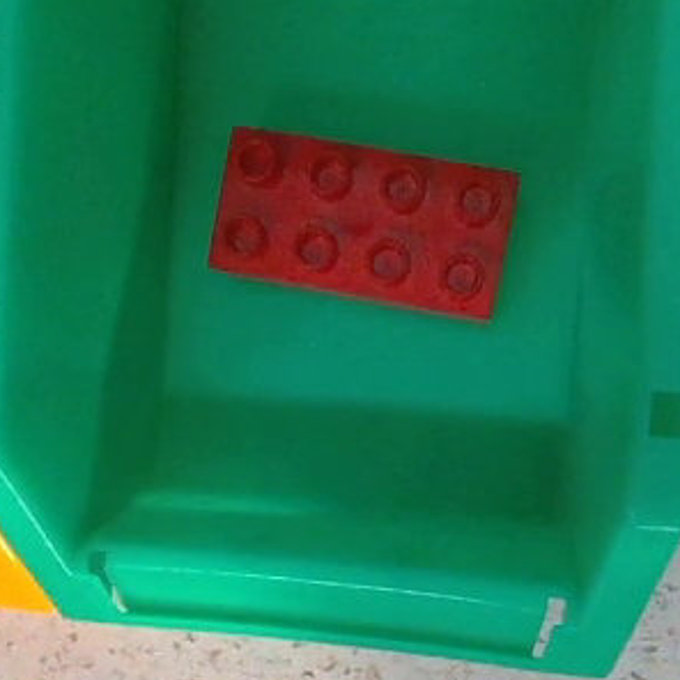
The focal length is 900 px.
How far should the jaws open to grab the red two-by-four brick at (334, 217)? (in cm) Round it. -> 3 cm.
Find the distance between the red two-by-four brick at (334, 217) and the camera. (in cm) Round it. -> 19 cm.
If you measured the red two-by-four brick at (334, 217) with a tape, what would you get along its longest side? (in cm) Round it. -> 6 cm.
